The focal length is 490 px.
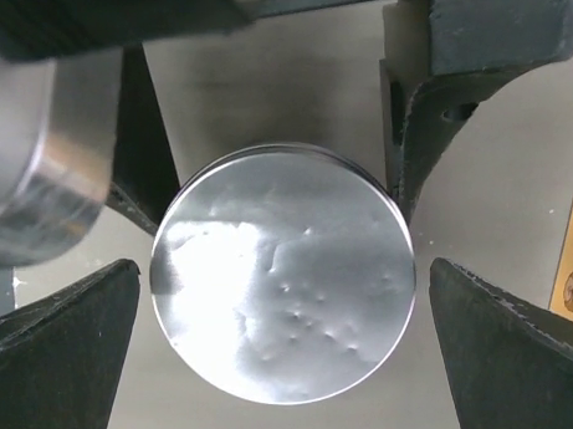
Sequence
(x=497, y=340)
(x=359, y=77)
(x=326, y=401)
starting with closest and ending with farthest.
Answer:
(x=497, y=340) < (x=359, y=77) < (x=326, y=401)

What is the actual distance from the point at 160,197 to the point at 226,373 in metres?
0.062

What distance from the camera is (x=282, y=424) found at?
0.775ft

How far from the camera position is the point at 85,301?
0.363ft

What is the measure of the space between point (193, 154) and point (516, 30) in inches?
6.31

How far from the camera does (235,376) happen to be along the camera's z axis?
15.5 centimetres

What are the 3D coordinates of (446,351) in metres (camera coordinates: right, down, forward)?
(0.044, 0.038, 0.134)

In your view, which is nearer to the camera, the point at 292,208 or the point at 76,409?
the point at 76,409

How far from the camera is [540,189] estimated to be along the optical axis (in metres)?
0.216

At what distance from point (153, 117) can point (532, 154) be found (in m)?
0.162

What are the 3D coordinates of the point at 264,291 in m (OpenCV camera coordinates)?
(-0.007, 0.023, 0.148)

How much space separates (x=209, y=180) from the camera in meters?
0.142

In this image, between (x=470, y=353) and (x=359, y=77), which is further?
(x=359, y=77)

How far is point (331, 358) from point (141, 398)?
0.402ft

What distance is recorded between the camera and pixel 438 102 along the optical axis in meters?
0.104

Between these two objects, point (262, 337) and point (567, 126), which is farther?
point (567, 126)

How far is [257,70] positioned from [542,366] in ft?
0.521

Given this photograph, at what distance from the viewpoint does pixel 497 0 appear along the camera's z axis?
6.7 cm

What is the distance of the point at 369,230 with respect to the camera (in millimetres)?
144

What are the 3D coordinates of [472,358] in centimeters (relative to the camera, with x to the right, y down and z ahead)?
(4.4, 3.4, 11.5)

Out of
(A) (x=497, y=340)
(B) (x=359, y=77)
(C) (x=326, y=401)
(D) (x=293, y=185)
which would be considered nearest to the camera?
(A) (x=497, y=340)

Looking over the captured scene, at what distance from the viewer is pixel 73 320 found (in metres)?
0.105

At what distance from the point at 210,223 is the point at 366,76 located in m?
0.103
